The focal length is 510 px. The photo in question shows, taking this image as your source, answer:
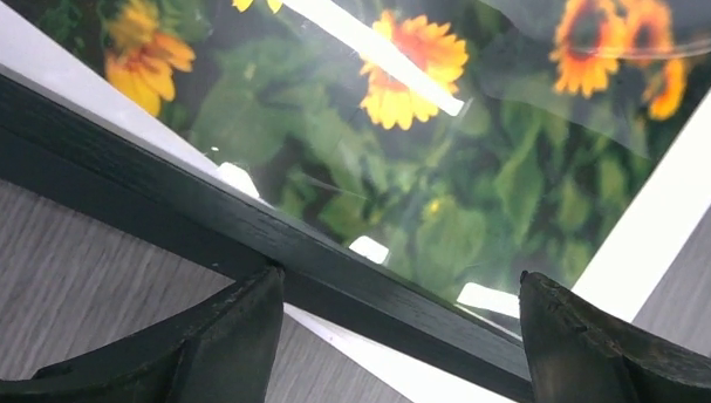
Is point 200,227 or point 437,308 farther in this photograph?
point 437,308

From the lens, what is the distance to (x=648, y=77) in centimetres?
22.4

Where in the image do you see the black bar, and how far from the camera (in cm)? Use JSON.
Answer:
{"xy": [87, 165], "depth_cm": 13.7}

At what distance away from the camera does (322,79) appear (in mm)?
171

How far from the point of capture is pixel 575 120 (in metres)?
0.21

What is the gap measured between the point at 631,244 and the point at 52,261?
0.24m

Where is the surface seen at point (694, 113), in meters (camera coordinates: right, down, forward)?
(0.172, -0.045, 0.240)

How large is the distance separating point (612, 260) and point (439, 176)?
11.1 cm

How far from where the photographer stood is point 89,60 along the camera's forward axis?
147mm

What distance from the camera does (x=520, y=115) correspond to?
20.2 centimetres

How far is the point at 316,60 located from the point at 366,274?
2.88 inches

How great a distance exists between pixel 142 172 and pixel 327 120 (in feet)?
0.20

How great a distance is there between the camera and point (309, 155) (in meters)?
0.17

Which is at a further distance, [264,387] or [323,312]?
[323,312]

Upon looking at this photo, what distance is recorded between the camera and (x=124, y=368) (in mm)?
76

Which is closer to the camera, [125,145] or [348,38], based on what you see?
[125,145]

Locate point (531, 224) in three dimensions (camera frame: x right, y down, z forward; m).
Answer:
(0.077, 0.010, 0.215)

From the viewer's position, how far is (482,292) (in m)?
0.21
